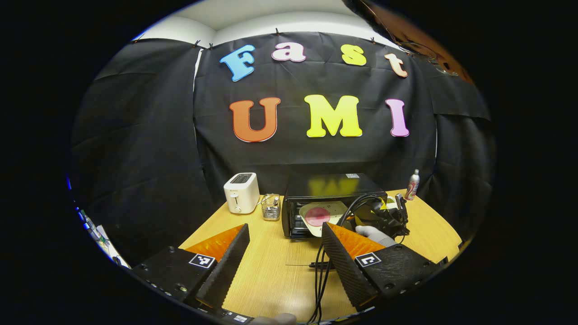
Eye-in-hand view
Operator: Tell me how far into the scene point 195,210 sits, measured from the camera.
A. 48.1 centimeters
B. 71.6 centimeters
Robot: B
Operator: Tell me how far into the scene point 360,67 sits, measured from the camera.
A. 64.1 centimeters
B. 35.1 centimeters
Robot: A
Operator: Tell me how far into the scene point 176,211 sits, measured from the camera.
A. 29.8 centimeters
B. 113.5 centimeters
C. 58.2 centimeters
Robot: C
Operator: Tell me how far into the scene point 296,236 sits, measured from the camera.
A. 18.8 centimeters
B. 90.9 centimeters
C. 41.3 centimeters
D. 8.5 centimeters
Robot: C
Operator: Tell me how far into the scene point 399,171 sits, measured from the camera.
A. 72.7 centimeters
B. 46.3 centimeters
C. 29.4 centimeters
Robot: A
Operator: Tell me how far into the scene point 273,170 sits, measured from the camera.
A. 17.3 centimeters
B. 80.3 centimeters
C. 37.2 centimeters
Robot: B
